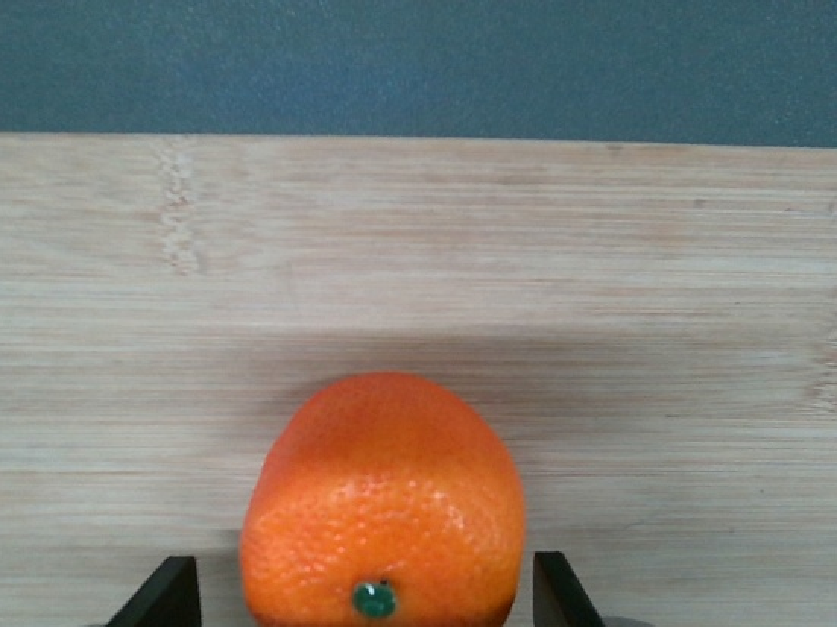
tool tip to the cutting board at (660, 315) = 11.1 centimeters
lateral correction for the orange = right by 0.6 centimeters
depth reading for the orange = 11.4 centimeters
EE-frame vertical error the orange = up by 3.4 centimeters
